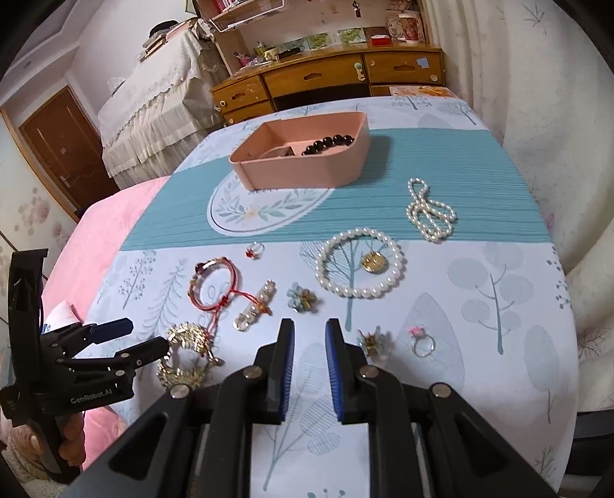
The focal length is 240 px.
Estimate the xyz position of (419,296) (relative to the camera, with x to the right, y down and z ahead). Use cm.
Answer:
(8.7, 3.6, 16.8)

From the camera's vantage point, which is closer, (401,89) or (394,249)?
(394,249)

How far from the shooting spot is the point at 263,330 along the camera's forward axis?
19.0 cm

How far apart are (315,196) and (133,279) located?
0.298m

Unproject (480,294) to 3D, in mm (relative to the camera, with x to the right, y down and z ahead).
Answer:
(137, 33, 150)

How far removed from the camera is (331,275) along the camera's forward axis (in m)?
0.204

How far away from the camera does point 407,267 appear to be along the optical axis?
186 millimetres

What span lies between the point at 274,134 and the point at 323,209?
0.210 metres

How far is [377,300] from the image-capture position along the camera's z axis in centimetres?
17.7

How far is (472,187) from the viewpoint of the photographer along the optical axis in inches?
8.49

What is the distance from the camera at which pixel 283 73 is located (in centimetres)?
93.1

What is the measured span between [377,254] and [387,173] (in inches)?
4.89

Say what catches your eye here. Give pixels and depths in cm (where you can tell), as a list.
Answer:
- red string bracelet (214, 283)
- pink box (308, 166): 25.8 cm
- pearl necklace (430, 213)
- small ring (255, 250)
- pearl hairpin (255, 305): 20.6 cm
- pearl bracelet (359, 264)

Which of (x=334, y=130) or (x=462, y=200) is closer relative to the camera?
(x=462, y=200)

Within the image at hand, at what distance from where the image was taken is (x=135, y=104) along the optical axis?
120.9 centimetres

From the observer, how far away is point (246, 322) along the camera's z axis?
7.85 inches

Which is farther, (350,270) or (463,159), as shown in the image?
(463,159)

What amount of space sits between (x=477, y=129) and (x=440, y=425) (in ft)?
1.379
